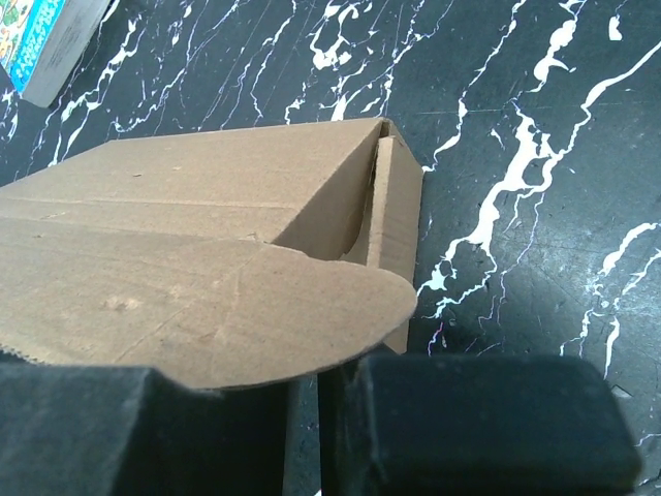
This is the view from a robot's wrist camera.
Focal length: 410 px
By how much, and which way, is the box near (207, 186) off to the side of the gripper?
0.033 metres to the left
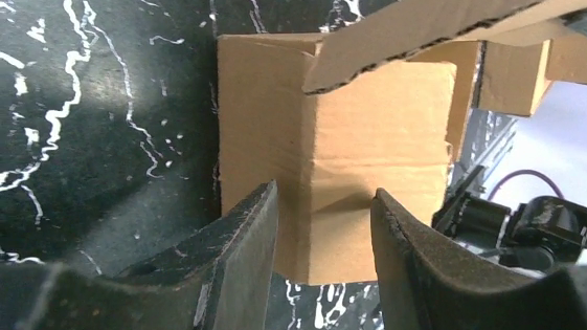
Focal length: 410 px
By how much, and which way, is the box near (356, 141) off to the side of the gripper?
0.012 metres to the right
